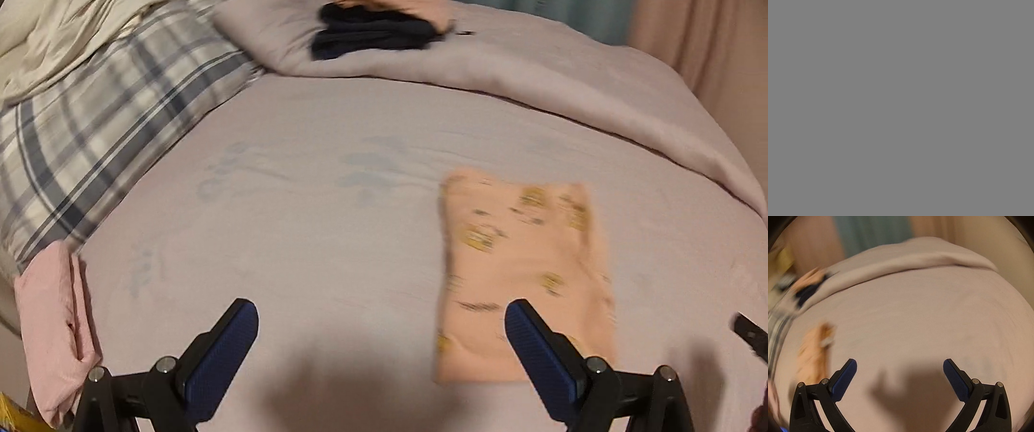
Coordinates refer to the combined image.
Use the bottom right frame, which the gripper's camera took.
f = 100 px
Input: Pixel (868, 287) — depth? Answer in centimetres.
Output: That's 40.4 cm.
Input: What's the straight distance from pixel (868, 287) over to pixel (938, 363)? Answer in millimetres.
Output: Somewhere around 401 mm.
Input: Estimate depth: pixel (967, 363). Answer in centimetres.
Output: Approximately 16.5 cm.
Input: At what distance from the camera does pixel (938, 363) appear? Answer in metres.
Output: Pixel (938, 363) sits about 0.176 m away.
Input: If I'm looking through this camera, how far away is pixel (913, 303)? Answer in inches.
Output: Estimated at 11.3 in.
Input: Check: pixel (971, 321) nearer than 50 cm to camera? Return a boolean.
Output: True
